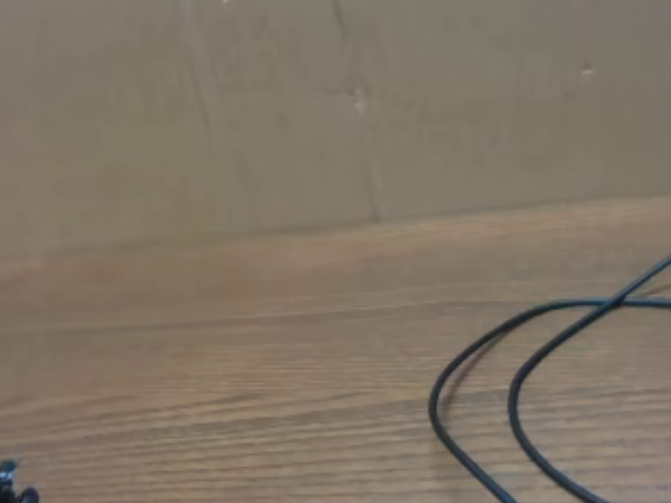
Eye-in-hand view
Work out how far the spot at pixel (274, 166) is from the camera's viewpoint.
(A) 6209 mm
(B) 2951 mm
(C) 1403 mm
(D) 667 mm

D

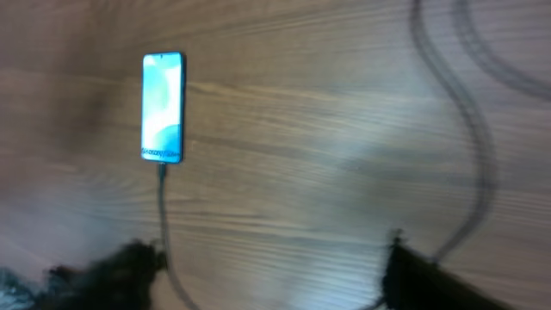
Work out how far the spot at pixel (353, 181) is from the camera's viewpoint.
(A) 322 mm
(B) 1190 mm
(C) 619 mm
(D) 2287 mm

A

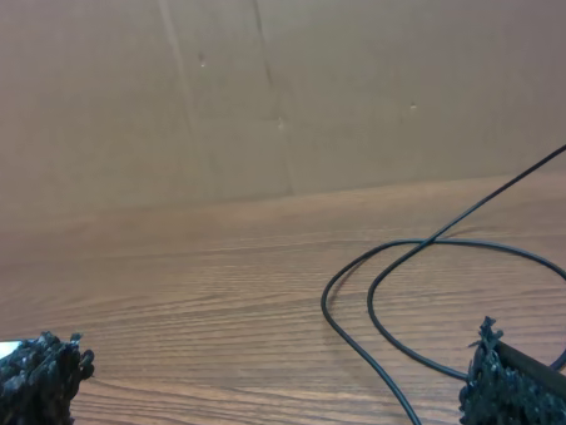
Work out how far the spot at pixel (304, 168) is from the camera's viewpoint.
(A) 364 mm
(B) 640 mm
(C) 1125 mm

B

